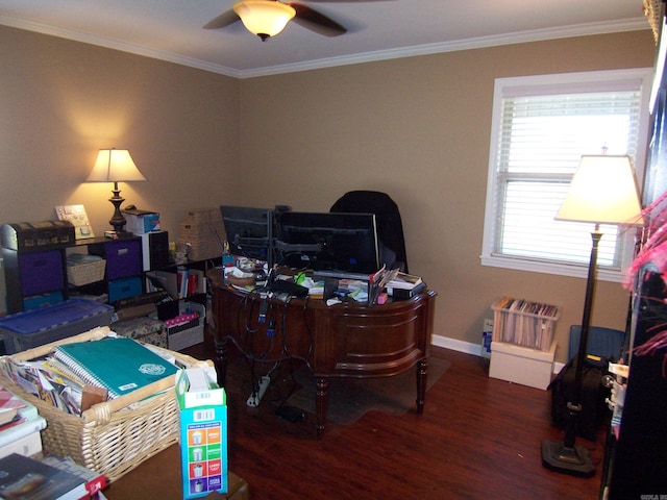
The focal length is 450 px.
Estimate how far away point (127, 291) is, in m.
3.455
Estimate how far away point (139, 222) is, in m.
3.549
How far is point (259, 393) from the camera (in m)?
2.879
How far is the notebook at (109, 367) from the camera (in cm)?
109.0
